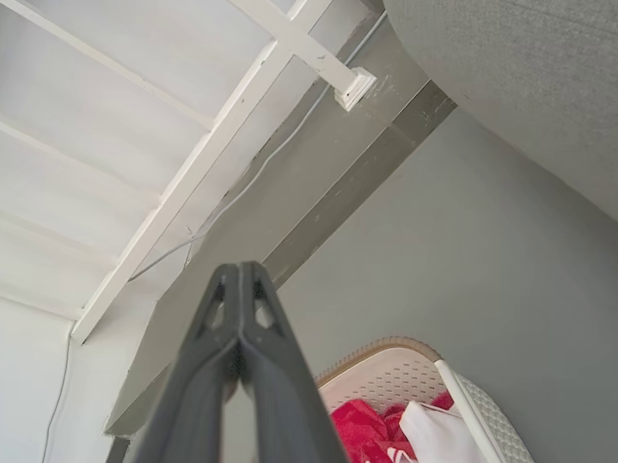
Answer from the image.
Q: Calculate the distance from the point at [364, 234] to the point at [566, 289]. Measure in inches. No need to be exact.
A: Approximately 12 inches
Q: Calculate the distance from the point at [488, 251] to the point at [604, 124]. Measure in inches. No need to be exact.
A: Approximately 14 inches
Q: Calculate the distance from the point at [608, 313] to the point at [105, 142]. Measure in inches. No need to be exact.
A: Approximately 38 inches
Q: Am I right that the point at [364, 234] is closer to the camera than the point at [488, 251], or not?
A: No
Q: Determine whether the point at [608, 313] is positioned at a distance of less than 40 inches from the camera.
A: Yes
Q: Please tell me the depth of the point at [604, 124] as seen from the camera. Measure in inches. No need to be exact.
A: Approximately 9 inches
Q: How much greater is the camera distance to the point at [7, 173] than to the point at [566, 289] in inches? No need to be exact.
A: Approximately 17 inches
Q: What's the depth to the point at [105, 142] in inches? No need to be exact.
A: Approximately 37 inches
